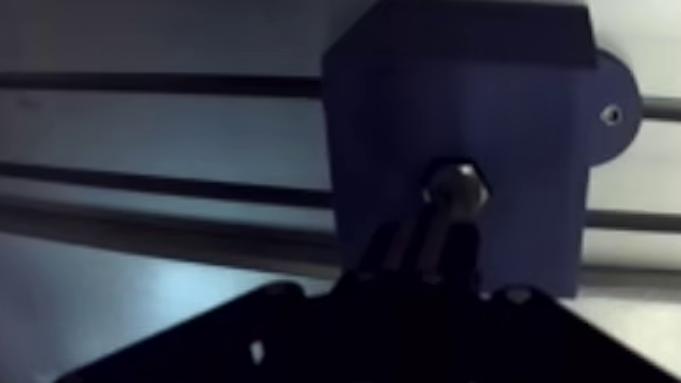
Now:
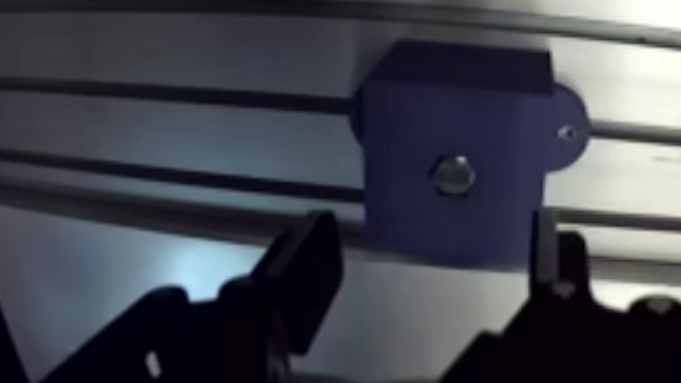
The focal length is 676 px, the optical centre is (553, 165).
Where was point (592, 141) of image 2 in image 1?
[645, 124]
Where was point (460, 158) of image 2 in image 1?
[465, 168]
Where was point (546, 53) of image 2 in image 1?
[583, 9]
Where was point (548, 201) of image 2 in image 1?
[592, 203]
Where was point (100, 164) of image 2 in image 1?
[42, 170]
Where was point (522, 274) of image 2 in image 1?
hidden
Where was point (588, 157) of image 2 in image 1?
[640, 145]
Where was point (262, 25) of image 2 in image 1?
out of view
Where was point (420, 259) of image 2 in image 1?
hidden
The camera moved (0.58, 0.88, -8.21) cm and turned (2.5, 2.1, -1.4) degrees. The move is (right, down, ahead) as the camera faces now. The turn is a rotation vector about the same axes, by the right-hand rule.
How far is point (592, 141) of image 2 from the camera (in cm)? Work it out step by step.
Match in image 1: (645, 124)
Lens distortion: small
With the camera's turn undone = (645, 124) rotated by (-2.5, -2.1, 1.4) degrees = (620, 156)
Shift in x = 620 - 592 = 28 px
Pixels from centre = 620 - 553 = 67 px
Depth = (focal length × move right - pixels from centre × move ahead) / shift = (676 × 0.58 - 67 × (-8.21)) / 28 = (392.08 - (-550.07)) / 28 = 942.15 / 28 = 33.6 cm
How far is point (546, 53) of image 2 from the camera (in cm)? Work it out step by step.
Match in image 1: (583, 9)
Lens distortion: small
With the camera's turn undone = (583, 9) rotated by (-2.5, -2.1, 1.4) degrees = (561, 40)
Shift in x = 561 - 546 = 15 px
Pixels from centre = 561 - 553 = 8 px
Depth = (focal length × move right - pixels from centre × move ahead) / shift = (676 × 0.58 - 8 × (-8.21)) / 15 = (392.08 - (-65.68)) / 15 = 457.76 / 15 = 30.5 cm
